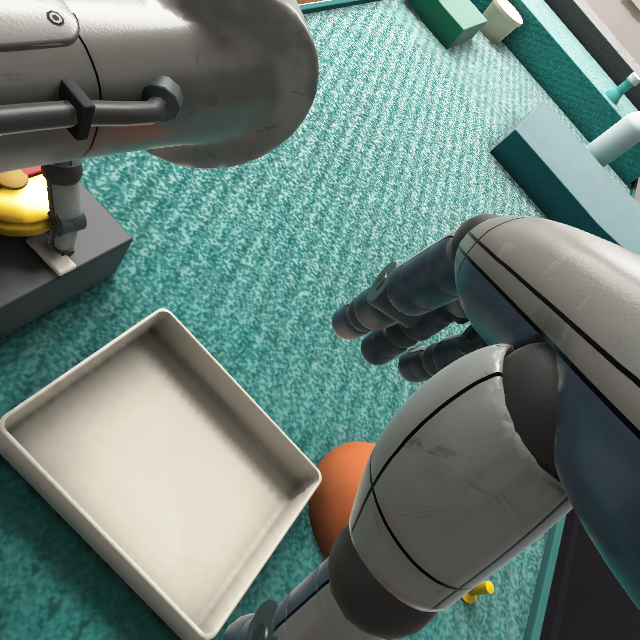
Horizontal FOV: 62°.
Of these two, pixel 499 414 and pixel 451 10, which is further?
pixel 451 10

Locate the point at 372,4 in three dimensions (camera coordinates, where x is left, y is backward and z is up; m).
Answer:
(-0.098, -0.994, 0.590)

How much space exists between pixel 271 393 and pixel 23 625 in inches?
9.11

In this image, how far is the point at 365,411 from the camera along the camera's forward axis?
20.14 inches

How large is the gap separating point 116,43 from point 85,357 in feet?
0.925

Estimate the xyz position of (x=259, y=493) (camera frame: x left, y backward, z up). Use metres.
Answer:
(0.046, -0.408, -0.133)

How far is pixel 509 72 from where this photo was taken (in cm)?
127.4

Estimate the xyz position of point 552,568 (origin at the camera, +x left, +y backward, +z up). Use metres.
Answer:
(-0.237, -0.541, -0.253)

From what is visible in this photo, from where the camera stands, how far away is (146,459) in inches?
14.64

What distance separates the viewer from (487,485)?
0.078m

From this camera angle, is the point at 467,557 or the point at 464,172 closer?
the point at 467,557

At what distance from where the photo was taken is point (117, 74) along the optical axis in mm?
150

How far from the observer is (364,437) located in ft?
1.626

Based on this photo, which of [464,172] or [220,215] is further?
[464,172]

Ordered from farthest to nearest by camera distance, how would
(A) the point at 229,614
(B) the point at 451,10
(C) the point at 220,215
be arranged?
(B) the point at 451,10
(C) the point at 220,215
(A) the point at 229,614

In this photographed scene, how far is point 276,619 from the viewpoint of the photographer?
112 millimetres

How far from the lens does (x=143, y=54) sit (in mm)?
154

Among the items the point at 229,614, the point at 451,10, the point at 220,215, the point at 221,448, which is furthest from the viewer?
the point at 451,10

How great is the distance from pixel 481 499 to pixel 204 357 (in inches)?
13.58

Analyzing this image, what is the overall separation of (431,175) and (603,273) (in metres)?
0.769

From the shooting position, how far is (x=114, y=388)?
383 mm

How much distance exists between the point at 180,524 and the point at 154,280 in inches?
7.76

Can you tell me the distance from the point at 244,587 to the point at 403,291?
26.5 centimetres
